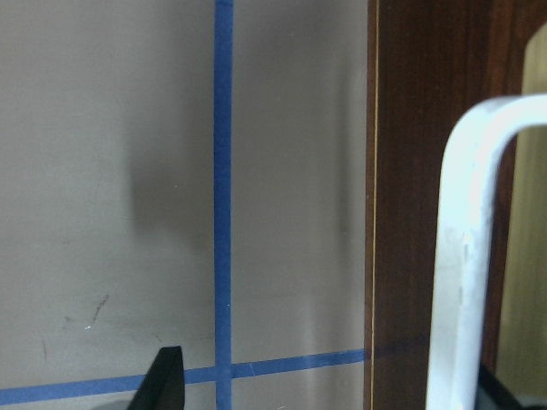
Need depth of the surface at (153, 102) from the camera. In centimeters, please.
Seen from the camera, the surface at (153, 102) lies at a depth of 22.9 cm.
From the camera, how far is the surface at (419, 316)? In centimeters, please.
The distance between the camera and the surface at (419, 316) comes out to 22.6 cm.
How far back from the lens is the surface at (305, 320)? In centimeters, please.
The depth of the surface at (305, 320) is 27.7 cm.
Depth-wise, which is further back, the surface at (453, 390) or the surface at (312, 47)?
Comparing how far the surface at (453, 390) and the surface at (312, 47) are from the camera, the farther is the surface at (312, 47).
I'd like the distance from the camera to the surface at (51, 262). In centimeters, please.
The z-distance from the camera to the surface at (51, 262) is 23.2 cm.
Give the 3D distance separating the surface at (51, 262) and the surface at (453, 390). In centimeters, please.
The vector from the surface at (51, 262) to the surface at (453, 390) has a length of 20.7 cm.
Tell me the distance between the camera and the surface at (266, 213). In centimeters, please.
The surface at (266, 213) appears at a camera distance of 25.7 cm.
